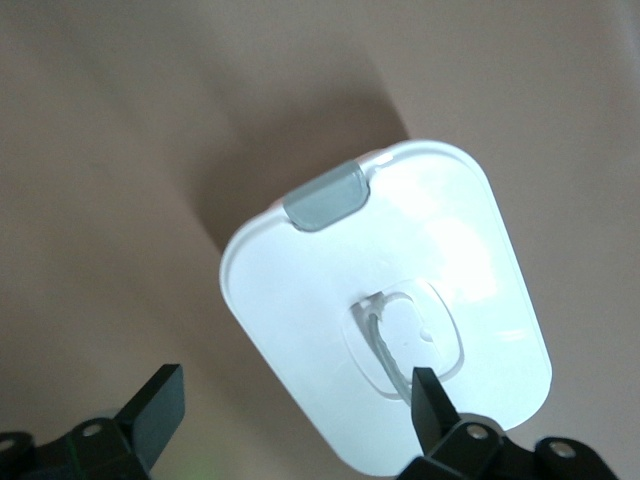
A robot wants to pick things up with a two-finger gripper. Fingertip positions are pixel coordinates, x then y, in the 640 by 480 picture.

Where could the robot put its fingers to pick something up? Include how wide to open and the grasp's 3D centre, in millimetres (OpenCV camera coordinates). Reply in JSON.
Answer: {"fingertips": [[372, 375], [408, 357]], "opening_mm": 37, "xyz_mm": [60, 110, 347]}

